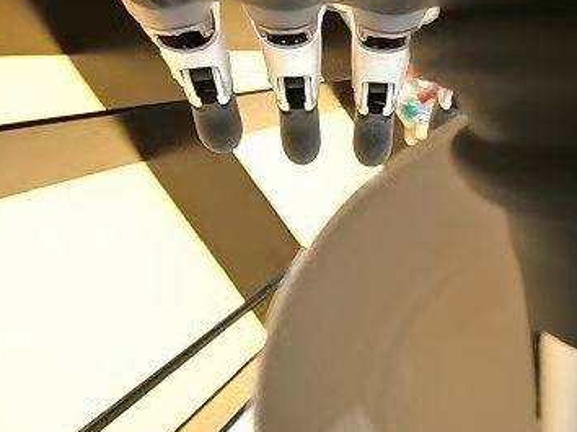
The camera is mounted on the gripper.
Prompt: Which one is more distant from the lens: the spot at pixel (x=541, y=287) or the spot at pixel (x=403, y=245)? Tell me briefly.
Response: I think the spot at pixel (x=403, y=245).

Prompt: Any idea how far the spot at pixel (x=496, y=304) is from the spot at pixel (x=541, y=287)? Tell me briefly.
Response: ~8.2 centimeters

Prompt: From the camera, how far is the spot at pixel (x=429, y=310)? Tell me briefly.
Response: The depth is 14.1 centimeters.

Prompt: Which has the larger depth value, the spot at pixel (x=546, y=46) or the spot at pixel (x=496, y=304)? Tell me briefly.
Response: The spot at pixel (x=496, y=304), it's more distant.

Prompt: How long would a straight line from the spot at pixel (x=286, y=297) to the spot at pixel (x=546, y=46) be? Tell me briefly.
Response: They're about 8.4 centimeters apart.

